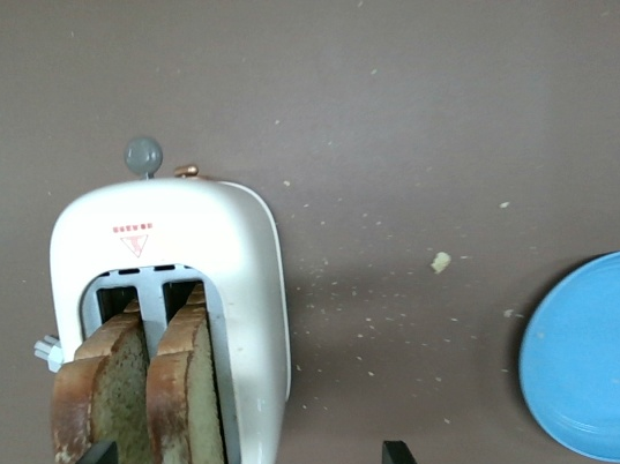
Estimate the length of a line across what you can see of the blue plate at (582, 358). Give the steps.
True span ≈ 17.6 cm
Endpoints: (582, 267), (582, 454)
Apparent span = 454 - 267 = 187 px
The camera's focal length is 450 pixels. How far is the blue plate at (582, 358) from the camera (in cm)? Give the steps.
Depth = focal length · true span / apparent span = 450 · 17.6 / 187 = 42.4 cm
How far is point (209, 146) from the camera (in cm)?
40.6
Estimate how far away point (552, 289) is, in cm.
40.9
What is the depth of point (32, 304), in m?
0.441
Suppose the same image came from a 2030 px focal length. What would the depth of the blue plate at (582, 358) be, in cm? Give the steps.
Depth = focal length · true span / apparent span = 2030 · 17.6 / 187 = 191.1 cm
